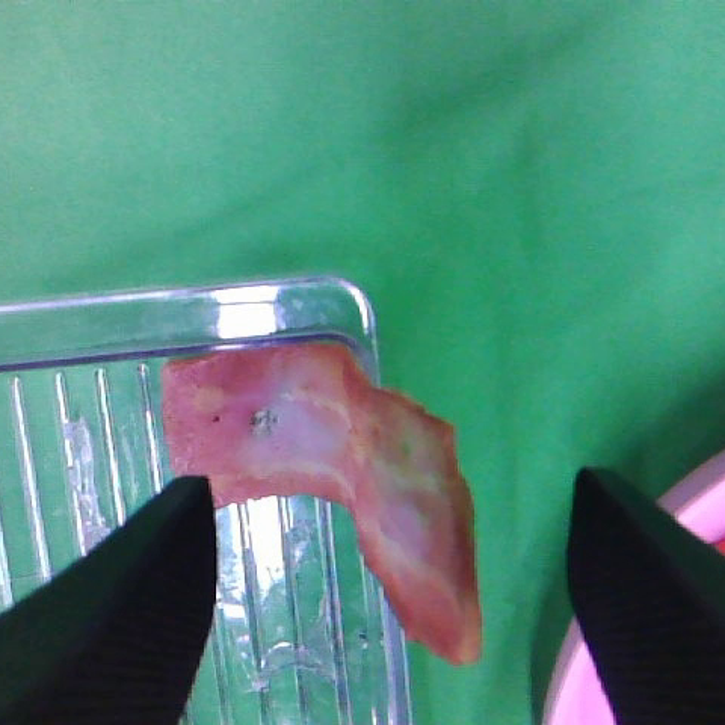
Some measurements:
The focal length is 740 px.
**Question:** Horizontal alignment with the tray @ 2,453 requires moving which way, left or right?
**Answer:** Left

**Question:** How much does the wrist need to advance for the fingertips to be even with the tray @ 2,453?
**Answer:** About 0.075 m

